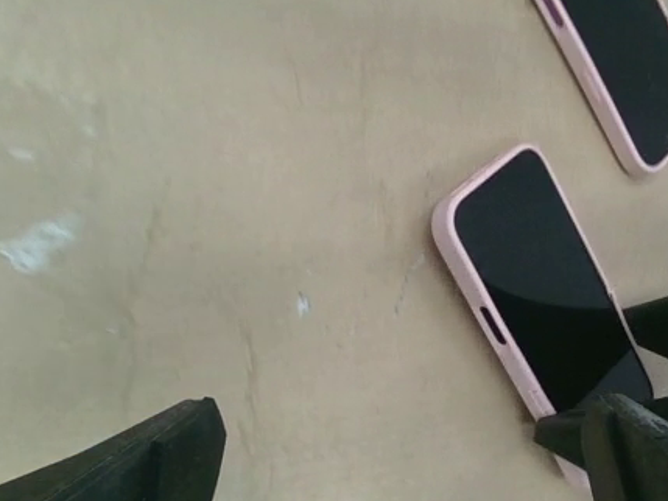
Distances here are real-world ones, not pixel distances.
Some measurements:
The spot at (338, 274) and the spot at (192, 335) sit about 59 millimeters from each other.
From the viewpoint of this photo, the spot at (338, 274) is 260 millimeters away.
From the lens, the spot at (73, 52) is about 232 millimeters away.
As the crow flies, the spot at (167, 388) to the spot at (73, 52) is 112 millimeters.
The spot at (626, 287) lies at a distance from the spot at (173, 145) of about 225 millimeters.
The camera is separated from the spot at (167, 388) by 230 millimeters.
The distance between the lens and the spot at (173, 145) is 241 millimeters.
